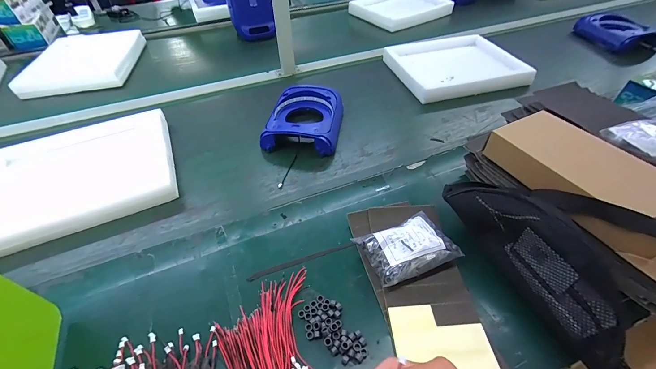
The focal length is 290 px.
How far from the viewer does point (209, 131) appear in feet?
2.44

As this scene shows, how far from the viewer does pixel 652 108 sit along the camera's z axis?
0.56 metres

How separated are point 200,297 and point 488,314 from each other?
1.374 ft

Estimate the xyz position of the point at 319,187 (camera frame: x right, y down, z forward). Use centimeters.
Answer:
(-1.7, 0.6, 59.7)

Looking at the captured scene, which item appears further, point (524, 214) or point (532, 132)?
point (532, 132)

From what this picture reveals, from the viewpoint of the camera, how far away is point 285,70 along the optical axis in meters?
0.89

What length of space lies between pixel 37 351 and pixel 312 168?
0.49 meters

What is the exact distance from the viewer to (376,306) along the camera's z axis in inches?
16.70

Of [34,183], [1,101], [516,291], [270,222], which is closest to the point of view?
[516,291]

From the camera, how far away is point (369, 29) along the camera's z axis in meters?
1.23

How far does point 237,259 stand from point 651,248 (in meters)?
0.56

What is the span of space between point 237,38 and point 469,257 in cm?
111.7

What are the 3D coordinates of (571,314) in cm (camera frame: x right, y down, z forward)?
(30.7, 16.4, 37.1)

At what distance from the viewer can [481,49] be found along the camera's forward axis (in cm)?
93.0

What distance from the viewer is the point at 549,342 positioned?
373mm

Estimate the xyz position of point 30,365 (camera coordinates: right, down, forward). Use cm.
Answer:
(-34.7, 21.1, 34.3)

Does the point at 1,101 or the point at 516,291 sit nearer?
the point at 516,291

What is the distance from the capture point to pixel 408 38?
4.089 feet

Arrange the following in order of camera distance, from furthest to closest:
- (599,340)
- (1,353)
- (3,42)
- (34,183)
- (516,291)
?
1. (3,42)
2. (34,183)
3. (516,291)
4. (599,340)
5. (1,353)

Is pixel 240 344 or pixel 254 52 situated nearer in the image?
pixel 240 344

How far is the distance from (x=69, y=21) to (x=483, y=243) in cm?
154.7

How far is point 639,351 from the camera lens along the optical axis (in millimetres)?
522

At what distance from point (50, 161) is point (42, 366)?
470mm
